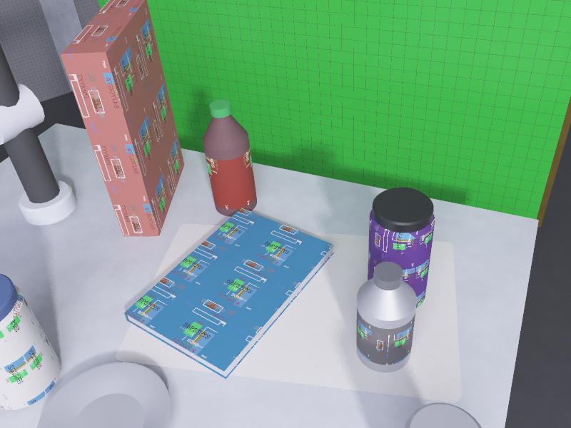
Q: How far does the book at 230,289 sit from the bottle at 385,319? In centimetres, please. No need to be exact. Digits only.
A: 24
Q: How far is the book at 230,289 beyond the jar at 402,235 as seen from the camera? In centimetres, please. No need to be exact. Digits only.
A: 12
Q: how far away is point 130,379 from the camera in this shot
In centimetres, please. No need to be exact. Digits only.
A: 65
